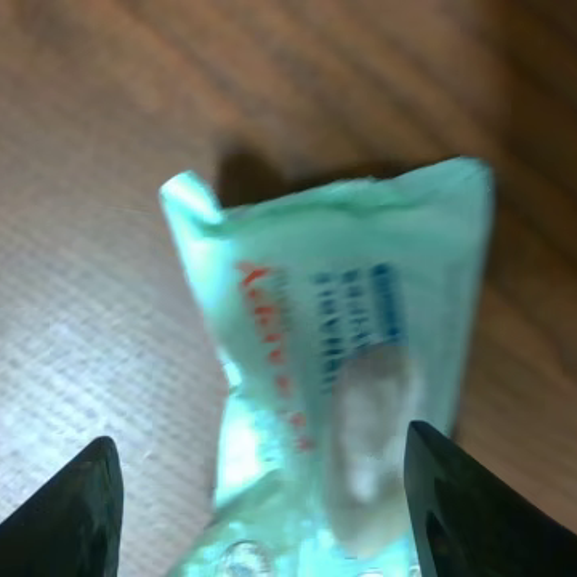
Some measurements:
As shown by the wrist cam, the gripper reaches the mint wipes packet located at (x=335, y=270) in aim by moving up.
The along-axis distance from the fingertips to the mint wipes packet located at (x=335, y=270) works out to 24 millimetres.
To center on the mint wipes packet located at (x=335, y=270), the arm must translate right.
